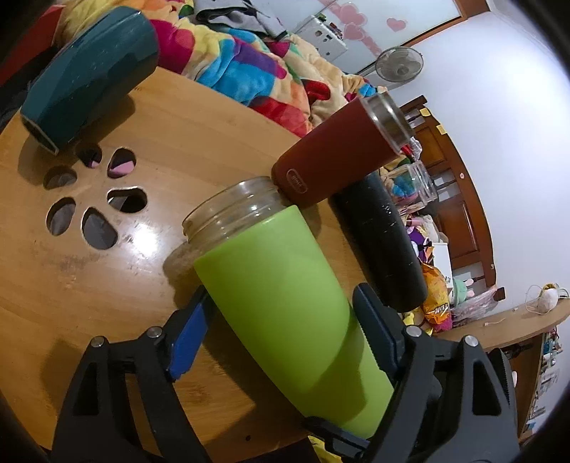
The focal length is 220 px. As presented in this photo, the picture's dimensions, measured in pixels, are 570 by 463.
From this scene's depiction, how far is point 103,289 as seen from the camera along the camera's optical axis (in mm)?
83

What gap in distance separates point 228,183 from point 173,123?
0.073m

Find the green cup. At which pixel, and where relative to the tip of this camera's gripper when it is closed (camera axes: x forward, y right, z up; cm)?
[285,303], offset (-3.7, 0.0, 0.2)

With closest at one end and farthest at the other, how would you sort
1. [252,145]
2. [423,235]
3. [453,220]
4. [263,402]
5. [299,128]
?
[263,402], [252,145], [299,128], [423,235], [453,220]

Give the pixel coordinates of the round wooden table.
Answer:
(89, 285)

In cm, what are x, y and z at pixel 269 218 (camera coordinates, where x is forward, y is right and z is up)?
(9.7, -0.7, 0.5)

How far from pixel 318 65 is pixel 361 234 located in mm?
871

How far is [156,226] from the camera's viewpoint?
0.118 meters

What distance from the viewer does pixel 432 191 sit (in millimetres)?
264

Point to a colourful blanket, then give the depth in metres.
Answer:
(242,64), 0.326 metres

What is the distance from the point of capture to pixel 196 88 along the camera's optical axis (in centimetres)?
18.1

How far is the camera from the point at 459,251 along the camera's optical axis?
946 mm

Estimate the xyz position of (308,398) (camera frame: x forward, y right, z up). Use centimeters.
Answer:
(9.6, 1.3, -9.5)

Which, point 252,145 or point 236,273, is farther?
point 252,145

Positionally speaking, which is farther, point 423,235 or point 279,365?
point 423,235

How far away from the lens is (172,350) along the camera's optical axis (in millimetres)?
65

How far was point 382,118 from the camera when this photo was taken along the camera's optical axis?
0.132 m

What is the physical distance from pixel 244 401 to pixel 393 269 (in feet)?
0.722

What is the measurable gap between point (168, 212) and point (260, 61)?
399 mm

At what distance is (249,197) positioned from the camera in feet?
0.333
